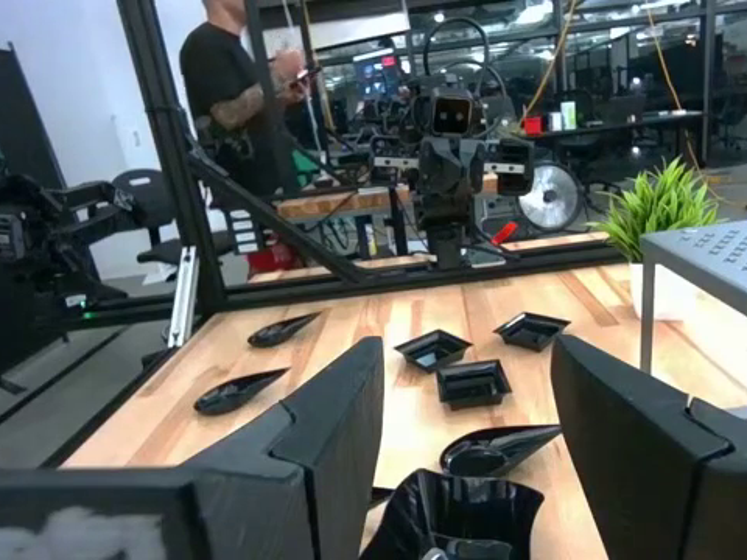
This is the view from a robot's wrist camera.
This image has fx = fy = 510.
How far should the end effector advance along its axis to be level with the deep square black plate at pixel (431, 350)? About 37.7 centimeters
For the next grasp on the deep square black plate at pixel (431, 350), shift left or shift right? Left
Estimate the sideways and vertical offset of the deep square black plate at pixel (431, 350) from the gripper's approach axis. Left by 1.1 centimeters, down by 20.6 centimeters
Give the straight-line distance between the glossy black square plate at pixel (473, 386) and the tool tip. About 35.5 centimeters
